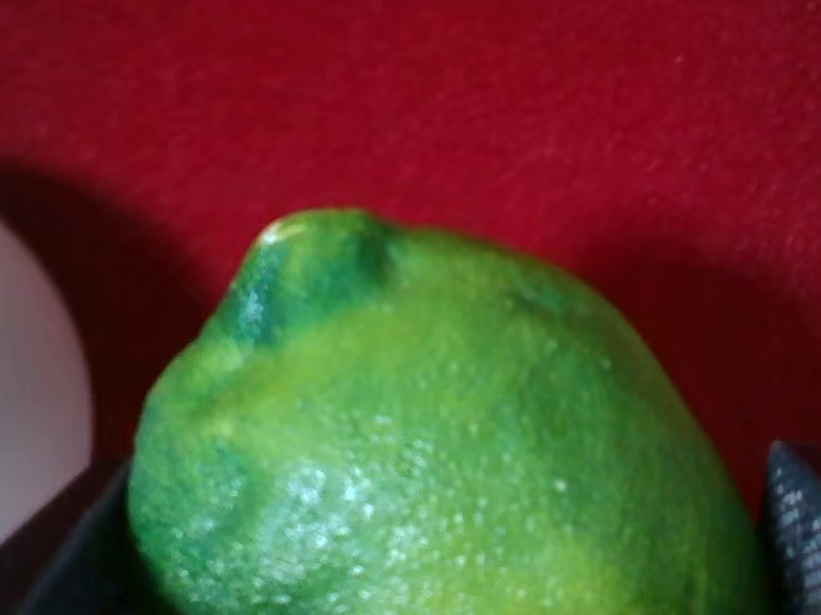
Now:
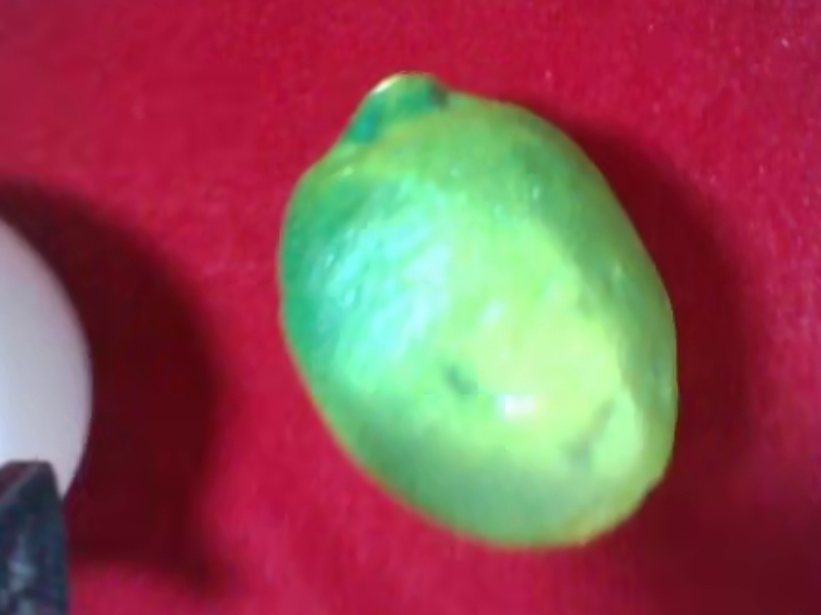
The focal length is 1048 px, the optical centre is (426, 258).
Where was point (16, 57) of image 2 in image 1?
[19, 11]
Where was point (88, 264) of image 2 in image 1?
[100, 262]
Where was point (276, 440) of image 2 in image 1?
hidden
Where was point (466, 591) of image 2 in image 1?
out of view
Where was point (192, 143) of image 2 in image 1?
[228, 124]
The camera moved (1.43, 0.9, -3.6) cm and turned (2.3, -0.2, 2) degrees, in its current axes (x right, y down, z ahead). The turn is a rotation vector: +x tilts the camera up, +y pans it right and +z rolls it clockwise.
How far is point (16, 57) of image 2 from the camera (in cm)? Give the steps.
Same point in image 1: (19, 11)
Lens distortion: small
With the camera's turn undone = (19, 11) rotated by (-2.3, 0.2, -2) degrees = (19, 69)
Disparity in y = 69 − 57 = 12 px
Pixels from centre = 69 − 258 = -189 px
Depth = (focal length × move down − pixels from centre × move ahead) / disparity = (1048 × 0.9 − (-189) × (-3.6)) / 12 = (943.2 − 680.4) / 12 = 262.8 / 12 = 21.9 cm
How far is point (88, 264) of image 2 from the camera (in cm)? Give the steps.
Same point in image 1: (100, 262)
Lens distortion: small
With the camera's turn undone = (100, 262) rotated by (-2.3, 0.2, -2) degrees = (105, 315)
Disparity in y = 315 − 264 = 51 px
Pixels from centre = 315 − 258 = 57 px
Depth = (focal length × move down − pixels from centre × move ahead) / disparity = (1048 × 0.9 − 57 × (-3.6)) / 51 = (943.2 − (-205.2)) / 51 = 1148.4 / 51 = 22.5 cm
